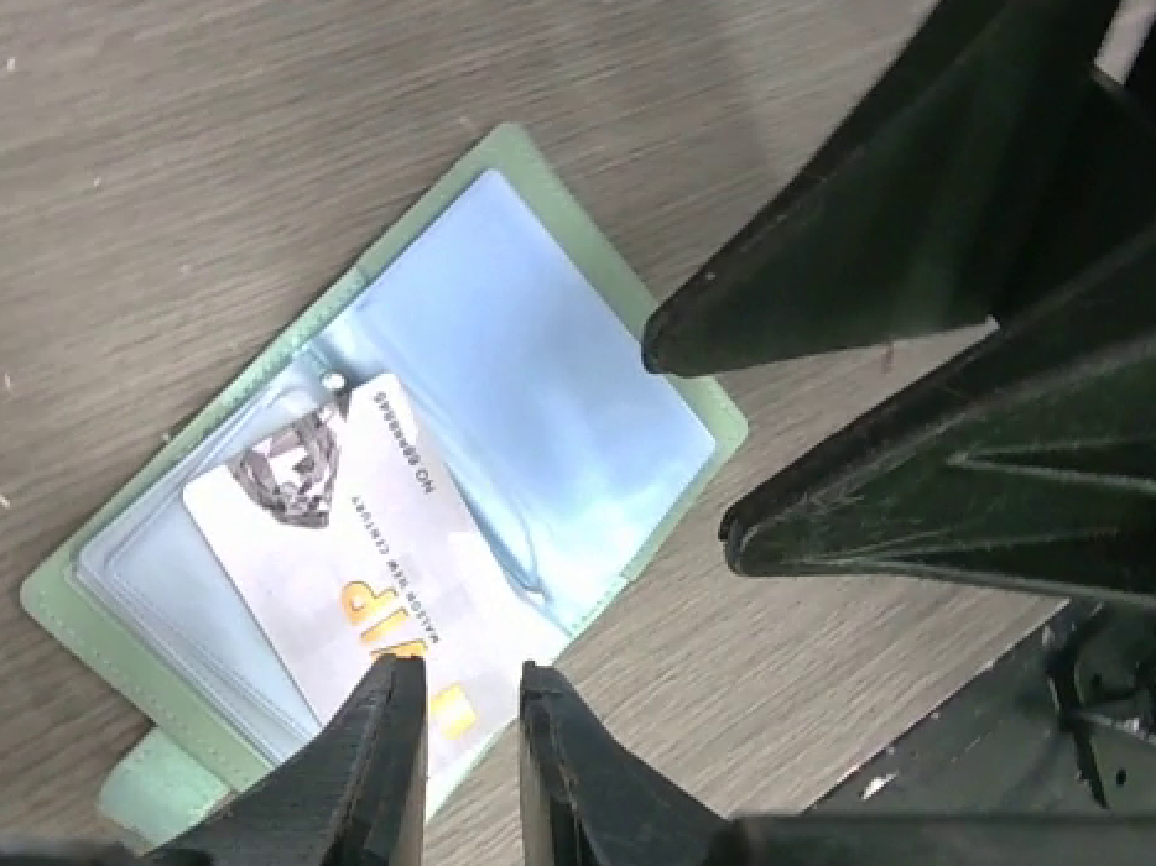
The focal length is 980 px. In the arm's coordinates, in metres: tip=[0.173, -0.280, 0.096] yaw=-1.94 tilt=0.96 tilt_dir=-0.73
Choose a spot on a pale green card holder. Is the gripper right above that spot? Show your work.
Pale green card holder: pixel (189, 760)
Going straight down, the gripper lands at: (327, 648)
Error right in the image: about -0.027 m
Error up in the image: about -0.024 m
Image right, in the arm's axes = (cos(yaw), sin(yaw)) = (cos(-1.94), sin(-1.94)) = (-0.361, -0.933)
Image up, in the arm's axes = (-sin(yaw), cos(yaw)) = (0.933, -0.361)
Move = error right * image right + error up * image up = -0.027 * (-0.361, -0.933) + (-0.024) * (0.933, -0.361) = (-0.013, 0.034) m
New position = tip + move = (0.173, -0.280) + (-0.013, 0.034) = (0.160, -0.246) m
Distance to move = sqrt((-0.013)^2 + 0.034^2) = 0.036 m
Lined up (within 0.02 m)? 0.036 >= 0.02, so no
